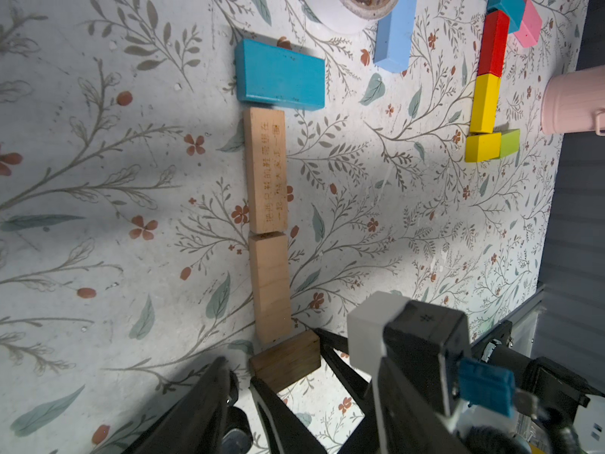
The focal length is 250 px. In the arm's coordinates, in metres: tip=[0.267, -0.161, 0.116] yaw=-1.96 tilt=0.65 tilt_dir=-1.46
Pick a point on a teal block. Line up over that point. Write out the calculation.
Teal block: at (278, 75)
Going straight down, the gripper lands at: (223, 283)
Offset right in the image ~ 0.036 m
Offset up in the image ~ 0.126 m
Image right, in the arm's axes = (cos(yaw), sin(yaw)) = (cos(-1.96), sin(-1.96)) = (-0.379, -0.925)
Image up, in the arm's axes = (-sin(yaw), cos(yaw)) = (0.925, -0.379)
Move = offset right * image right + offset up * image up = 0.036 * (-0.379, -0.925) + 0.126 * (0.925, -0.379) = (0.103, -0.081) m
Goal = tip + move = (0.267, -0.161) + (0.103, -0.081) = (0.370, -0.242) m
Length of the move = sqrt(0.103**2 + (-0.081)**2) = 0.131 m
Lined up to begin with (within 0.02 m)? 0.131 >= 0.02, so no
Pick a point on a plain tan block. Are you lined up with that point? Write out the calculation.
Plain tan block: at (272, 286)
Going straight down, the gripper lands at: (223, 283)
Offset right in the image ~ 0.031 m
Offset up in the image ~ -0.005 m
Image right, in the arm's axes = (cos(yaw), sin(yaw)) = (cos(-1.96), sin(-1.96)) = (-0.379, -0.925)
Image up, in the arm's axes = (-sin(yaw), cos(yaw)) = (0.925, -0.379)
Move = offset right * image right + offset up * image up = 0.031 * (-0.379, -0.925) + (-0.005) * (0.925, -0.379) = (-0.016, -0.027) m
Goal = tip + move = (0.267, -0.161) + (-0.016, -0.027) = (0.251, -0.188) m
Length of the move = sqrt((-0.016)**2 + (-0.027)**2) = 0.031 m
Lined up (within 0.02 m)? 0.031 >= 0.02, so no
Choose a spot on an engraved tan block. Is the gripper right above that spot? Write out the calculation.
Engraved tan block: at (266, 171)
Going straight down, the gripper lands at: (223, 283)
Offset right in the image ~ 0.027 m
Offset up in the image ~ 0.071 m
Image right, in the arm's axes = (cos(yaw), sin(yaw)) = (cos(-1.96), sin(-1.96)) = (-0.379, -0.925)
Image up, in the arm's axes = (-sin(yaw), cos(yaw)) = (0.925, -0.379)
Move = offset right * image right + offset up * image up = 0.027 * (-0.379, -0.925) + 0.071 * (0.925, -0.379) = (0.055, -0.052) m
Goal = tip + move = (0.267, -0.161) + (0.055, -0.052) = (0.322, -0.213) m
Length of the move = sqrt(0.055**2 + (-0.052)**2) = 0.076 m
Lined up (within 0.02 m)? 0.076 >= 0.02, so no
